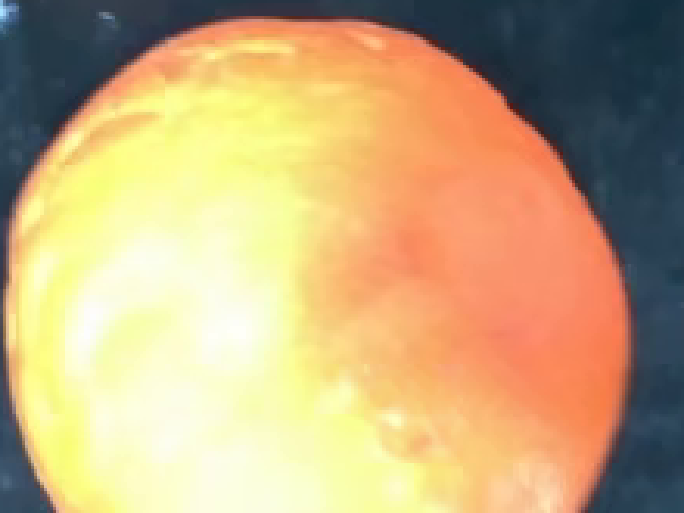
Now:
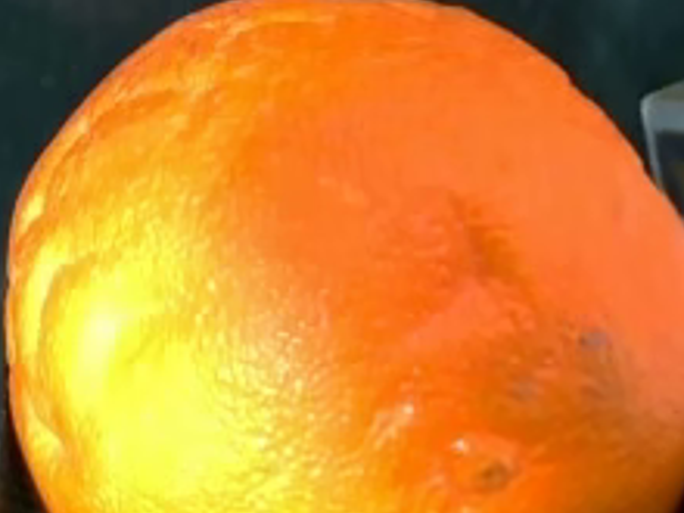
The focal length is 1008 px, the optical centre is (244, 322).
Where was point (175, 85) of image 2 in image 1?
moved
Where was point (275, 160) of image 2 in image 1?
moved
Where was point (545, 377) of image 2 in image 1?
moved
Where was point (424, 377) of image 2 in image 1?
moved
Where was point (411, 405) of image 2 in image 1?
moved
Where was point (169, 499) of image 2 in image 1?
moved
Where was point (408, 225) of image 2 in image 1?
moved
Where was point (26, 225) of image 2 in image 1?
on the gripper
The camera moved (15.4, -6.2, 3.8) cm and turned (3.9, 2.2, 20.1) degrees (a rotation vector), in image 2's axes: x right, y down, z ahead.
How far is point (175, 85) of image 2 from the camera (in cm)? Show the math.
In image 1: it moved, so can't triangulate
Estimated depth ≈ 8.7 cm
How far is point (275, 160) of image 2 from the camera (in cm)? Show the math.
In image 1: it moved, so can't triangulate
Estimated depth ≈ 8.0 cm
